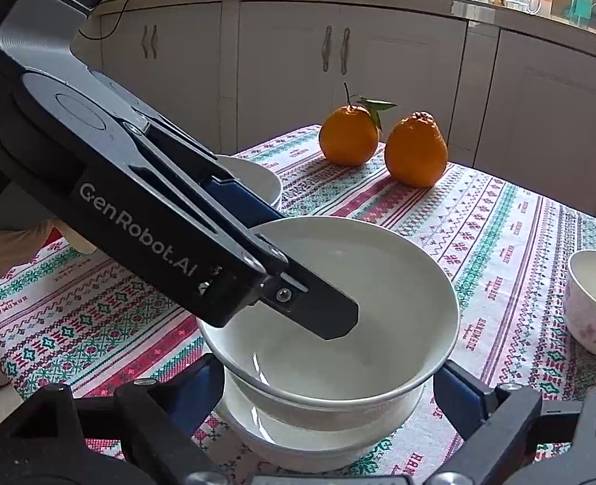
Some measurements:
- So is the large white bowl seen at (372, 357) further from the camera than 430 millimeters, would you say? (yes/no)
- No.
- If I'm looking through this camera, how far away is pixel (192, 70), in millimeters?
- 1465 millimeters.
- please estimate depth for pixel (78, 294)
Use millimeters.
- 308 millimeters.
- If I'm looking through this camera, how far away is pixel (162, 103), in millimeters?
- 1621 millimeters.
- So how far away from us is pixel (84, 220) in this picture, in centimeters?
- 9 centimeters.
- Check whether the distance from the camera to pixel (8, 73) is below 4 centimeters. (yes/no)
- No.
